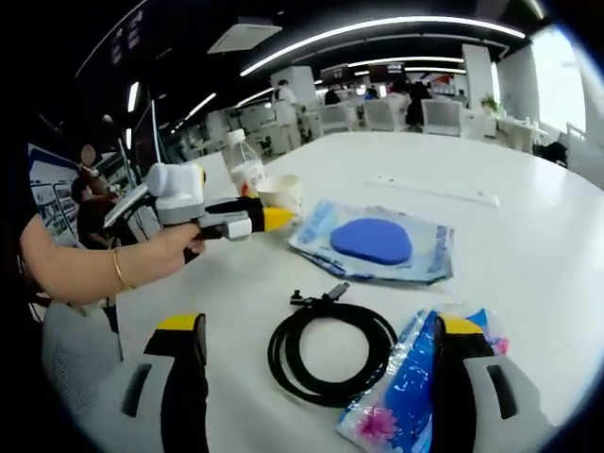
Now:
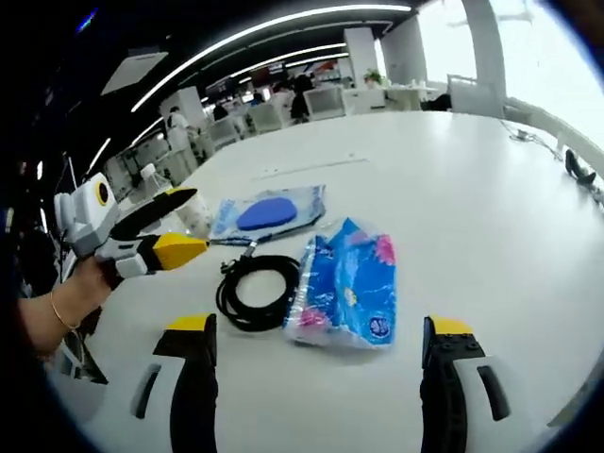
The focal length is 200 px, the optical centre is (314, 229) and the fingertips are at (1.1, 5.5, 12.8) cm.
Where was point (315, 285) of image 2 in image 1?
[409, 381]
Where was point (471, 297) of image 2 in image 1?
out of view
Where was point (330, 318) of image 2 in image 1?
[403, 434]
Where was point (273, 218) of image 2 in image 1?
[379, 251]
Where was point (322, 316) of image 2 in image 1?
[392, 422]
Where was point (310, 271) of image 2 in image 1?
[408, 354]
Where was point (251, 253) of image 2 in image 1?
[339, 295]
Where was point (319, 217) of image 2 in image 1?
[441, 279]
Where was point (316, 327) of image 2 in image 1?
[378, 440]
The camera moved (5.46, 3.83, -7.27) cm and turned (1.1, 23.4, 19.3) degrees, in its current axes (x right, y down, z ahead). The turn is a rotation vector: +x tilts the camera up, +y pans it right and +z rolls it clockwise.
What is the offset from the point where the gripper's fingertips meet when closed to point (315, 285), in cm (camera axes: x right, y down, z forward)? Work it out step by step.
In image 1: (409, 381)
Lens distortion: too large to triangulate
Depth by eye ~ 20.8 cm
Right of the camera ~ 0.1 cm
Down from the camera ~ 6.0 cm
From the fingertips = (right, down, depth) - fingertips = (0.1, 6.0, 20.8) - (1.1, 5.5, 12.8) = (-1.0, 0.5, 8.0) cm
Would closing now pinch that exact spot? no
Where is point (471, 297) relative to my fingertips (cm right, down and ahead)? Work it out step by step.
In image 1: out of view, so can't triangulate
Depth by eye ~ 15.6 cm
Right of the camera ~ 16.7 cm
Down from the camera ~ 7.3 cm
From the fingertips = (right, down, depth) - fingertips = (16.7, 7.3, 15.6) - (1.1, 5.5, 12.8) = (15.6, 1.8, 2.8) cm
Would closing now pinch that exact spot? no
